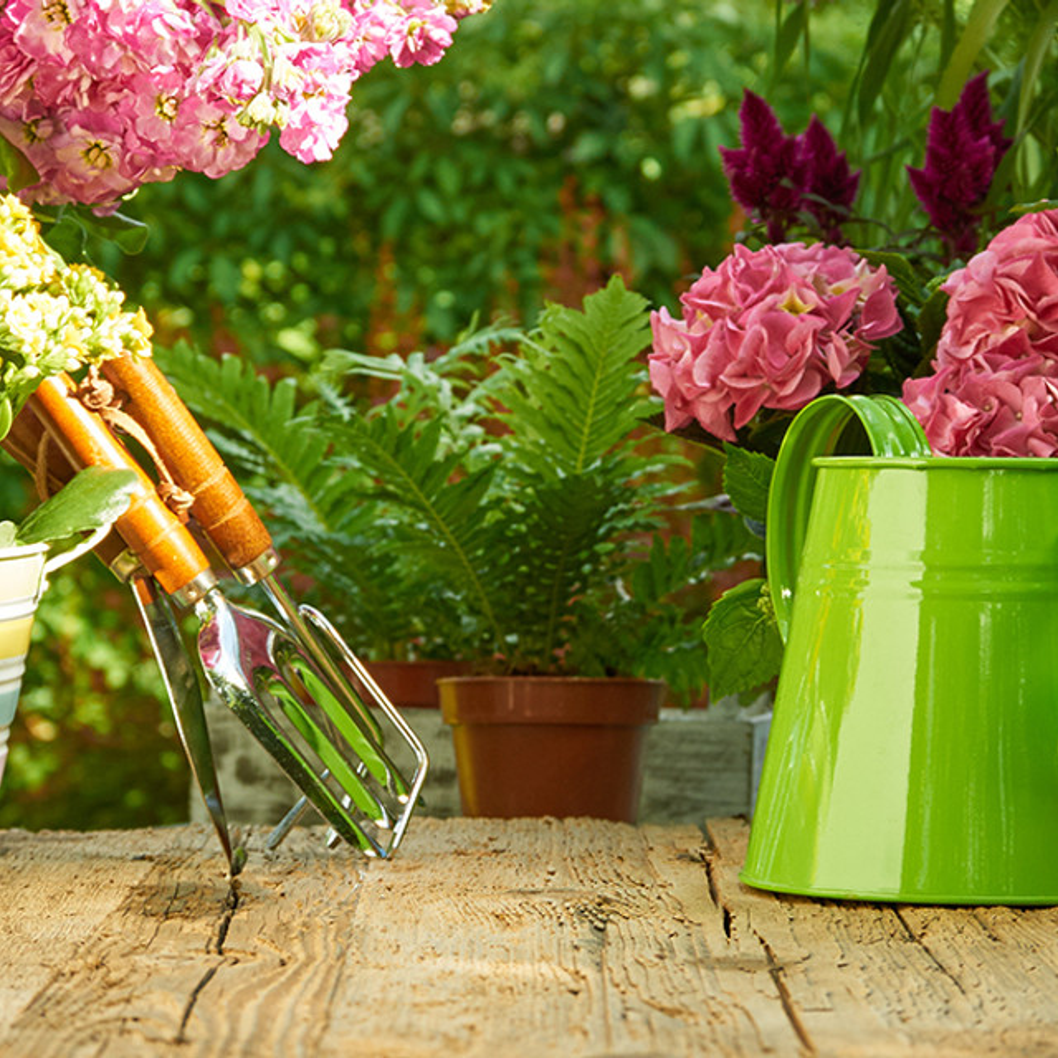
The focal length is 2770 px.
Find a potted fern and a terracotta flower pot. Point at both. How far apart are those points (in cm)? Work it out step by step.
Potted fern: pixel (500, 538), depth ≈ 168.3 cm
Terracotta flower pot: pixel (551, 743), depth ≈ 158.6 cm
Difference across the image ≈ 12.2 cm
Depth difference = 168.3 − 158.6 = 9.7 cm
Straight-line distance = √(difference across the image² + depth difference²) = √(12.2² + 9.7²) = 15.6 cm
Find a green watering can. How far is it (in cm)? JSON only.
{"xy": [1022, 629], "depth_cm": 117.4}
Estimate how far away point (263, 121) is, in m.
1.301
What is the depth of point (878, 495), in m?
1.193
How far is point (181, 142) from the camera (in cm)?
131.4
